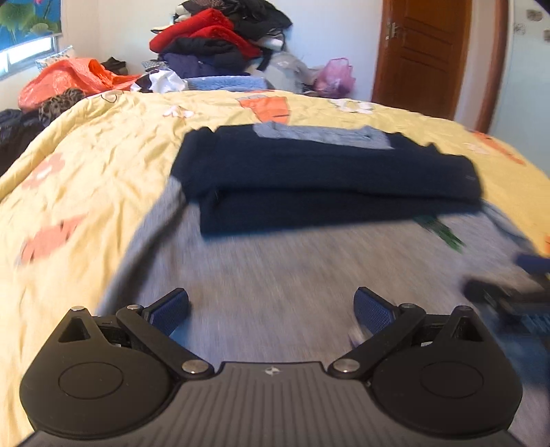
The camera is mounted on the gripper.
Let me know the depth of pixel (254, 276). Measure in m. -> It's 0.165 m away.
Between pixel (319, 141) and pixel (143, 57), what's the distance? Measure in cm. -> It's about 243.6 cm.
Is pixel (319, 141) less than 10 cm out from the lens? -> no
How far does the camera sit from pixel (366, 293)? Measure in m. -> The camera is 0.121 m from pixel (366, 293).
